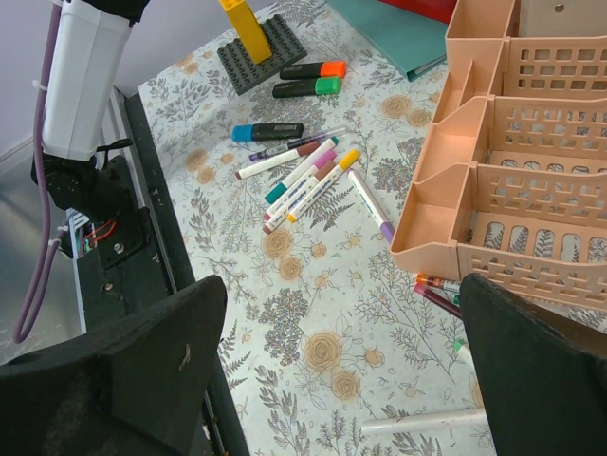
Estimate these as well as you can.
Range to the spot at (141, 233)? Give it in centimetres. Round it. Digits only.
59
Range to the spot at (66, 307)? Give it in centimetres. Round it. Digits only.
59
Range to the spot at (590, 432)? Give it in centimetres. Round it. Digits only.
7
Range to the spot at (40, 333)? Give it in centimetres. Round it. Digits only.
58
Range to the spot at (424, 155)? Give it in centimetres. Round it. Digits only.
44
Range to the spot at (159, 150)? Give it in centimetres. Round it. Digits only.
67
